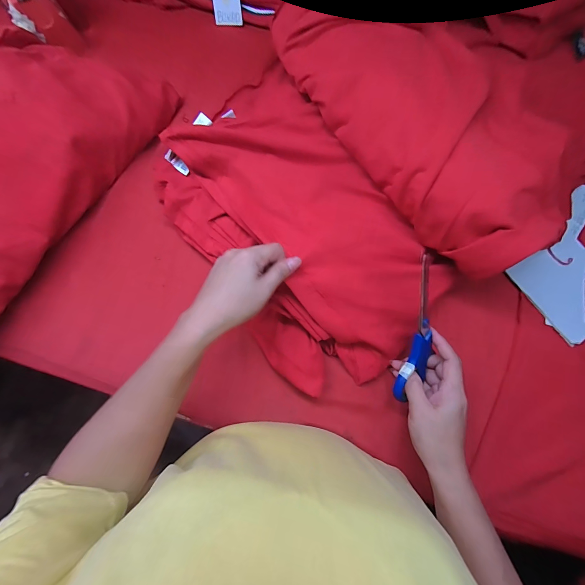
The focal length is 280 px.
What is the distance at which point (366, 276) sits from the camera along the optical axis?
0.353 meters

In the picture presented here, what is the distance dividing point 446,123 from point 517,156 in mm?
81

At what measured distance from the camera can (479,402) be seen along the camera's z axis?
38.0cm

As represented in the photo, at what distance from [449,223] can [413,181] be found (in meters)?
0.066

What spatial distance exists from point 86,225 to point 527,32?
2.395 ft

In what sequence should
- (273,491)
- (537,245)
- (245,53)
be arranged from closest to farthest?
(273,491) → (537,245) → (245,53)

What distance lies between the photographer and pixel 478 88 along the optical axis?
31.4 centimetres

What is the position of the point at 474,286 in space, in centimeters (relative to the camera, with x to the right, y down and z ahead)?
(26.0, -0.9, 40.3)

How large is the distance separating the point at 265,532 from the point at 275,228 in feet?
0.964

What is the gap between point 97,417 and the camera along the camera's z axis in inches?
10.99

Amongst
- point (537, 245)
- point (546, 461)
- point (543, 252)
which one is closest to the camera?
point (537, 245)

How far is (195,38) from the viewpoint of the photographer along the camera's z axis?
0.514 metres

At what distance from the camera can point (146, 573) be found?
157mm

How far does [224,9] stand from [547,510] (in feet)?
3.003

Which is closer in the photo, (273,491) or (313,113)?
(273,491)

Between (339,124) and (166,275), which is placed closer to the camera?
(339,124)

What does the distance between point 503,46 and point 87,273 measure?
0.741 metres

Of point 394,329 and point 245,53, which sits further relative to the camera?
point 245,53

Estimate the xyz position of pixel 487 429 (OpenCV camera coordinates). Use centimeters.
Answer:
(25.2, 17.7, 37.1)

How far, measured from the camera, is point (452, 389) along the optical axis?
30.0 cm

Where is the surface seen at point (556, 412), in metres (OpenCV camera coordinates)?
(0.344, 0.155, 0.371)

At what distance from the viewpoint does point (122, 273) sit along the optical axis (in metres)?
0.425

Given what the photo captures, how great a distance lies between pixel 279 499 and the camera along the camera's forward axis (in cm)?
20.3
